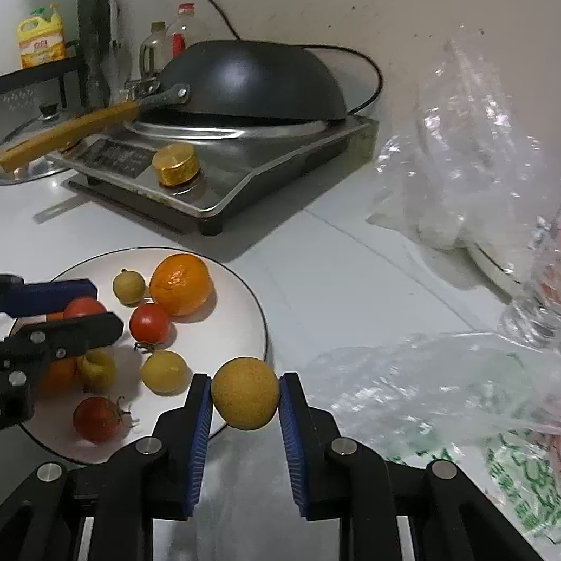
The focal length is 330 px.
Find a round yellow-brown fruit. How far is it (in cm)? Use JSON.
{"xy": [244, 393], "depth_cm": 10.7}
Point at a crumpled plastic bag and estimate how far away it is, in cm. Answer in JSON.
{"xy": [492, 402], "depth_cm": 16.6}
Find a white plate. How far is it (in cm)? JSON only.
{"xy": [243, 298], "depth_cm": 22.9}
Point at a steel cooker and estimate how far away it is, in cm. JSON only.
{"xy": [249, 169], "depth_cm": 27.6}
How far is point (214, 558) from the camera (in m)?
0.129
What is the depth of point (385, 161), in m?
0.306
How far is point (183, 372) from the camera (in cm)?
19.1
